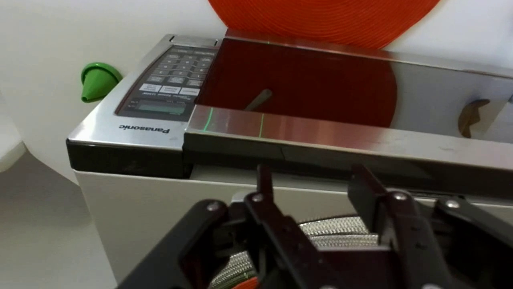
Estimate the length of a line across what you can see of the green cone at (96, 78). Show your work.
True size ≈ 7.0 cm
Edges: (81, 95), (110, 65)
Size in pixels = sqrt((110 - 81)^2 + (95 - 65)^2) = 42 px
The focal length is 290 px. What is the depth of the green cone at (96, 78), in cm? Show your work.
Depth = focal length * true size / size in pixels = 290 * 7.0 / 42 = 48.3 cm
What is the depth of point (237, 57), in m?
0.37
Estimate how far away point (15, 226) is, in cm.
68.0
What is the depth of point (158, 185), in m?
0.24
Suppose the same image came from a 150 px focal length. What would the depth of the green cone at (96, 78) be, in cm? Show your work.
Depth = focal length * true size / size in pixels = 150 * 7.0 / 42 = 25.0 cm
